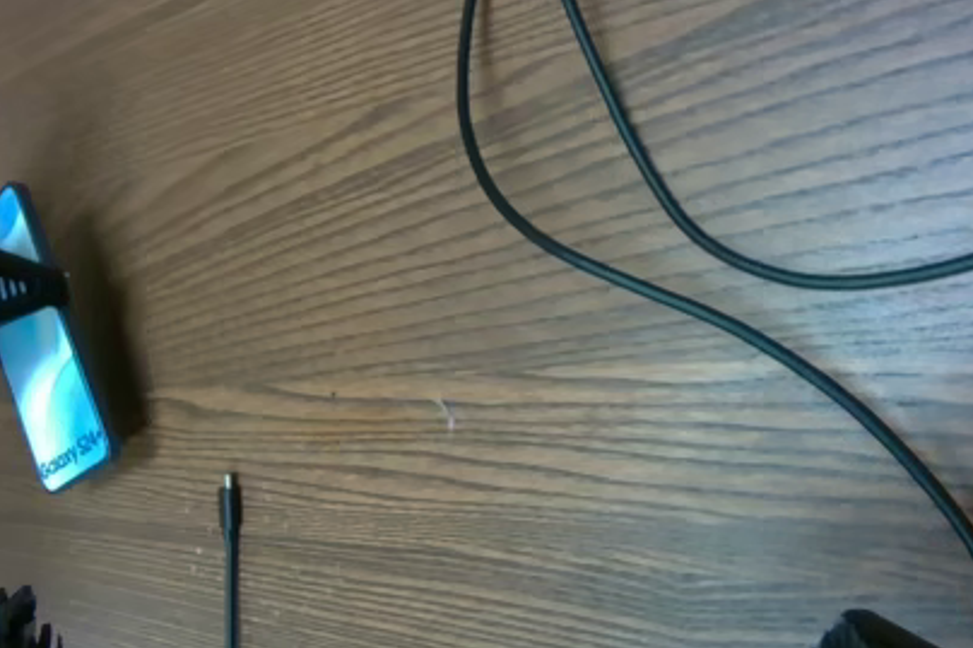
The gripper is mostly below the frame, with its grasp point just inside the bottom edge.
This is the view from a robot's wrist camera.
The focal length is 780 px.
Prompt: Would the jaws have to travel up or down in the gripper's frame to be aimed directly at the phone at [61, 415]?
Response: down

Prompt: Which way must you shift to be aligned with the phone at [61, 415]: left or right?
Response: left

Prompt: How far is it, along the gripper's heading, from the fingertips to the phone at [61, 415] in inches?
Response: 11.2 inches

